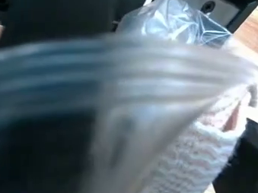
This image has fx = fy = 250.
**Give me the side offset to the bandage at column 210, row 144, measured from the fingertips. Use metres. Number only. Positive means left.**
-0.010

